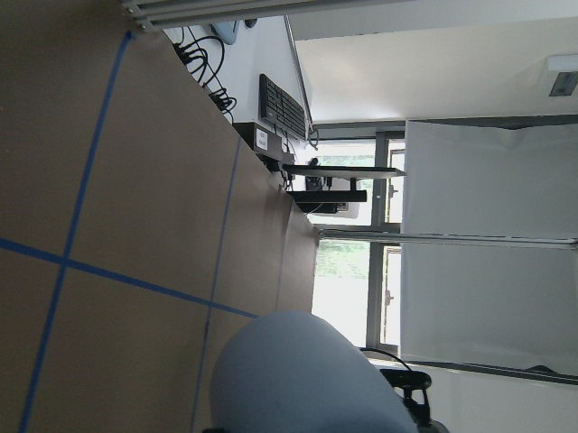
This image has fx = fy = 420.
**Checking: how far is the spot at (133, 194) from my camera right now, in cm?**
65.5 centimetres

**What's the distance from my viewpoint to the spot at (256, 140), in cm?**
119.1 centimetres

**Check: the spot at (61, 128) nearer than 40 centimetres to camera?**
No

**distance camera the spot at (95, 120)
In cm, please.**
57.4 centimetres

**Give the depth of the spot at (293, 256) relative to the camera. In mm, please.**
1436 millimetres

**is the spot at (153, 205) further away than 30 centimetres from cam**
Yes

